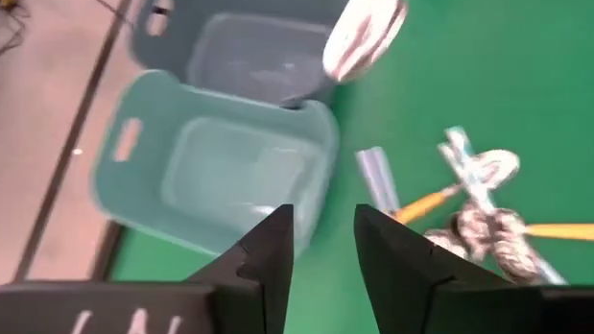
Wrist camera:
**I want to know how far pixel (25, 13) is from the camera.
[A] 182.0 cm
[B] 75.5 cm
[C] 117.2 cm
[D] 48.6 cm**
A

**What's the z-distance of pixel (374, 259) from the camera?
[A] 9.0 cm
[B] 6.2 cm**
A

**Range to pixel (264, 245)?
[A] 7.4 cm
[B] 3.9 cm**
A

